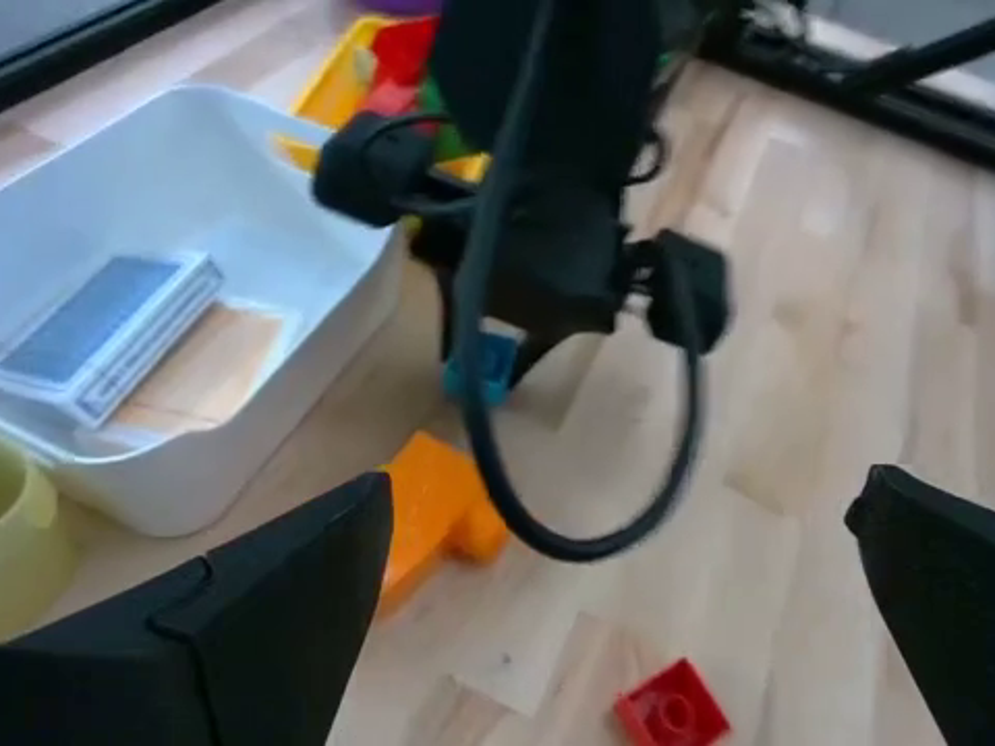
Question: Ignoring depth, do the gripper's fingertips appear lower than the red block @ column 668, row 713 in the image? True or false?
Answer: false

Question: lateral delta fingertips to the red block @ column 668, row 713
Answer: right: 3.1 centimetres

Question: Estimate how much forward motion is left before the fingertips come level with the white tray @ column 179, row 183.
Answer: 27.2 centimetres

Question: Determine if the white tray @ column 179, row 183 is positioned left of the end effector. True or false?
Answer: true

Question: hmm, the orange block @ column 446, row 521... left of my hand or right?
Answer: left

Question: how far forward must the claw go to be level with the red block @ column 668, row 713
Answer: 10.4 centimetres

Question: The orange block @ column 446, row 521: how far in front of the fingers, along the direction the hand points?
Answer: 14.2 centimetres

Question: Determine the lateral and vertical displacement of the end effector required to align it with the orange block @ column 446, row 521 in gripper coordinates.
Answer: left: 5.8 centimetres and down: 9.3 centimetres

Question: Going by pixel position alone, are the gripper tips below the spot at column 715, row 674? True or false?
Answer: false

